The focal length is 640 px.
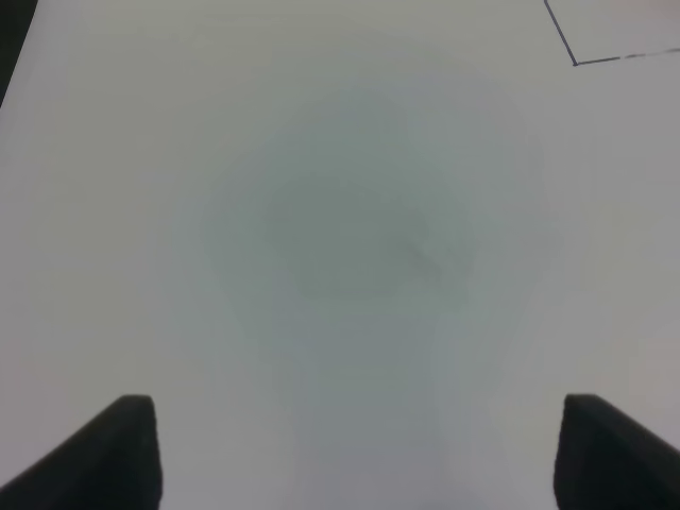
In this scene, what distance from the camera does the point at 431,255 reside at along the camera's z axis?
392mm

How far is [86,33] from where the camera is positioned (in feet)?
1.698

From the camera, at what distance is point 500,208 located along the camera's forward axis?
0.407m

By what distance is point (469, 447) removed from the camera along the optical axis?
33.2 centimetres

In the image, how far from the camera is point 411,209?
41.0cm

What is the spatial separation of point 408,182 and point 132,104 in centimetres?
21.1

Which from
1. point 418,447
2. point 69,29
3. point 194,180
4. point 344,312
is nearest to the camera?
point 418,447

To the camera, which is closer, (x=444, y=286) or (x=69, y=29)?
(x=444, y=286)

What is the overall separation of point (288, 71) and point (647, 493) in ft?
1.425

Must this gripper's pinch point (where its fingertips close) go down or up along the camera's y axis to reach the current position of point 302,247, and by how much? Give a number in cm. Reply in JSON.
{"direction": "up", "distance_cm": 3.8}

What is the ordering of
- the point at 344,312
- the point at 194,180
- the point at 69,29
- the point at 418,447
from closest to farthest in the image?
the point at 418,447, the point at 344,312, the point at 194,180, the point at 69,29

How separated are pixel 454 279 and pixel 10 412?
0.846 ft

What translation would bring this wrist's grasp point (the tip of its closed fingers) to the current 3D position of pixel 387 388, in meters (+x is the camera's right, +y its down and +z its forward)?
(0.019, 0.040, 0.227)

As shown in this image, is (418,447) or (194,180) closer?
(418,447)

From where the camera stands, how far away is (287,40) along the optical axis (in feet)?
1.638

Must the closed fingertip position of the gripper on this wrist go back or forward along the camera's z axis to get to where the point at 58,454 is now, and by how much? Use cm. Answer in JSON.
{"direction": "back", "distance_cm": 2.8}

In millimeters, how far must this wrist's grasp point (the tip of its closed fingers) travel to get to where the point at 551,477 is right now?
234

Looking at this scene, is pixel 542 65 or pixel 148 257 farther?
pixel 542 65

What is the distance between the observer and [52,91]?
1.585 ft

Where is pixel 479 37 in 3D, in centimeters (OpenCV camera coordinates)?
(10.1, -16.7, 48.9)

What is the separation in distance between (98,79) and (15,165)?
0.092 m

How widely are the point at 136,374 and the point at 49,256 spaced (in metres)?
0.104

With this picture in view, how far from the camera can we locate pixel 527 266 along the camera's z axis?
0.385m

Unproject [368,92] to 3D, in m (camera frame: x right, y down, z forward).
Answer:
(0.016, -0.120, 0.465)

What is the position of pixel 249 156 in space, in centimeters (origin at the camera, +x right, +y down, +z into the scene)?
(-6.6, -7.0, 44.0)

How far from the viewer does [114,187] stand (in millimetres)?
431

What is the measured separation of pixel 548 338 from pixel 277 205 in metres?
0.185
